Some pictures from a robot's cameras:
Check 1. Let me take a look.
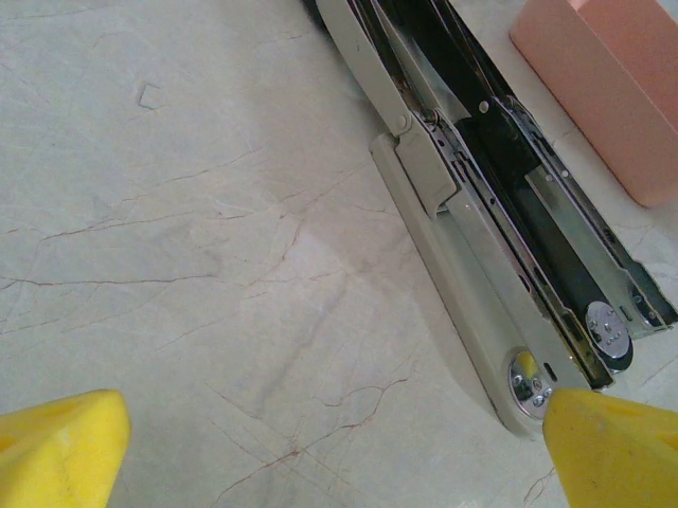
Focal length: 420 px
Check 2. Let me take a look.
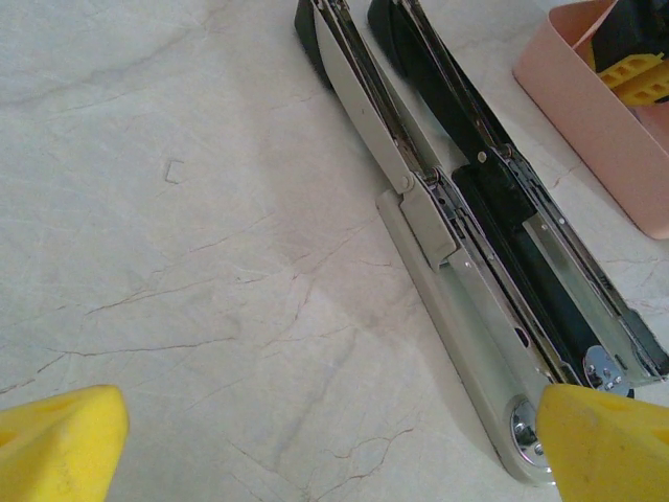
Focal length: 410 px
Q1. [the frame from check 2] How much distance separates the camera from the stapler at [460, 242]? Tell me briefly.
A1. Estimated at 18.5 cm.

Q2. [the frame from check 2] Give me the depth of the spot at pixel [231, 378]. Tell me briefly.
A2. Depth: 16.0 cm.

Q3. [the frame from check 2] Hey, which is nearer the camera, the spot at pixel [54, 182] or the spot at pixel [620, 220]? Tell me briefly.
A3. The spot at pixel [54, 182] is closer to the camera.

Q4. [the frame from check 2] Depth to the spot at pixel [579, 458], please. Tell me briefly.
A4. About 8.0 cm from the camera.

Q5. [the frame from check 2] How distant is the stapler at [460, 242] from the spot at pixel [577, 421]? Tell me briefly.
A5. Just about 11.2 cm.

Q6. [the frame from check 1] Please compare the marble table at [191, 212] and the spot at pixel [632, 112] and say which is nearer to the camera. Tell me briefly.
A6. Looks like the marble table at [191, 212].

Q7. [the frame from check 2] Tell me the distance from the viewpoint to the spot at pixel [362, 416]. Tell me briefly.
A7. Estimated at 16.8 cm.

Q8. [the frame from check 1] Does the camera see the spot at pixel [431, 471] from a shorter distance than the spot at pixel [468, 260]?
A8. Yes.

